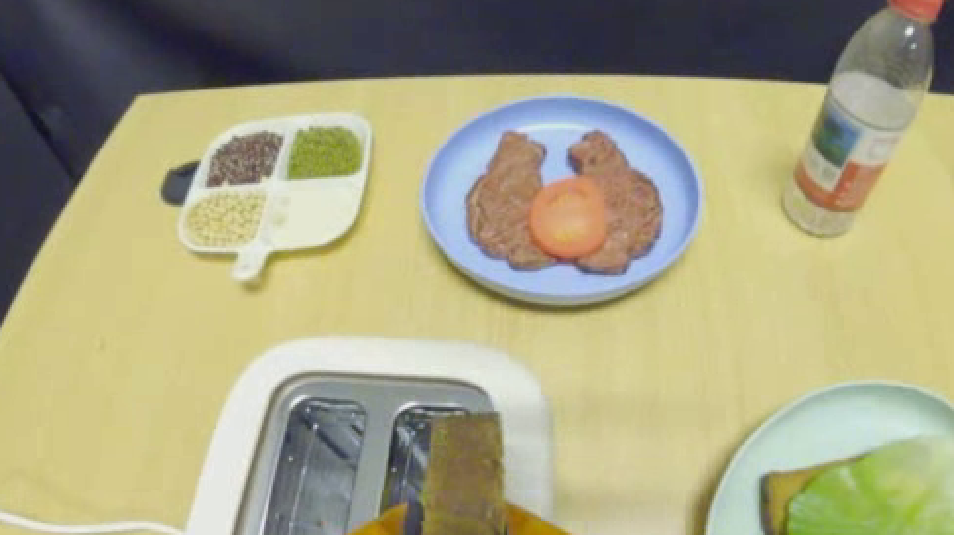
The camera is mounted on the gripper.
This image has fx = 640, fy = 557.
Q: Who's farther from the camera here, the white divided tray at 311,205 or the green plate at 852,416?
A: white divided tray
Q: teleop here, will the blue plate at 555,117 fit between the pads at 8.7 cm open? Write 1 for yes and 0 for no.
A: 0
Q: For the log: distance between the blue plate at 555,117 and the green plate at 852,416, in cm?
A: 35.2
